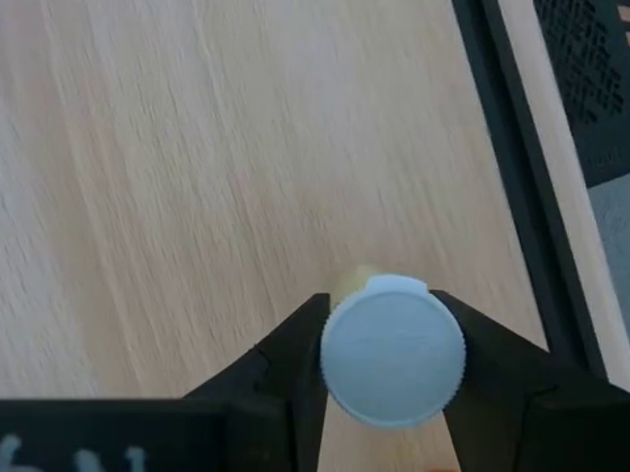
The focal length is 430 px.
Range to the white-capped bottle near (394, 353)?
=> 0.076 m.
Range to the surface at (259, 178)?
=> 0.138 m.
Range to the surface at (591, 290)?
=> 0.168 m.
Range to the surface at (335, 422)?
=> 0.142 m.
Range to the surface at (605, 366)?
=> 0.165 m.
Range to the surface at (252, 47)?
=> 0.137 m.
